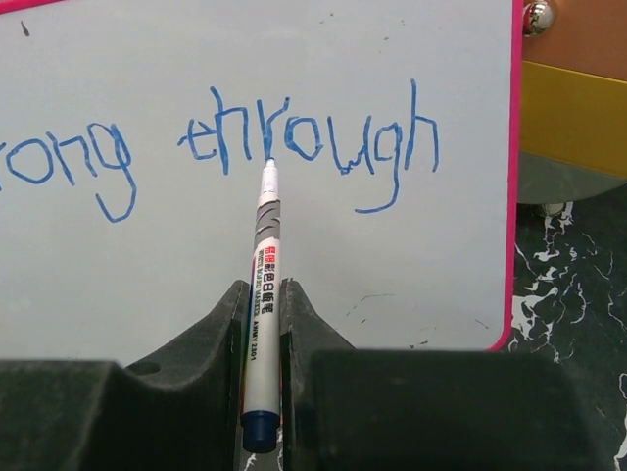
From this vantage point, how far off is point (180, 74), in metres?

Maybe 0.242 m.

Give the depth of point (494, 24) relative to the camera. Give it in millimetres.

Depth: 232 mm.

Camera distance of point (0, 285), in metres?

0.300 m, roughly.

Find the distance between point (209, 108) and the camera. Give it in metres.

Roughly 0.250 m from the viewpoint.

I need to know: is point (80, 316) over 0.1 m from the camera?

yes

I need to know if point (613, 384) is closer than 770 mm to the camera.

yes

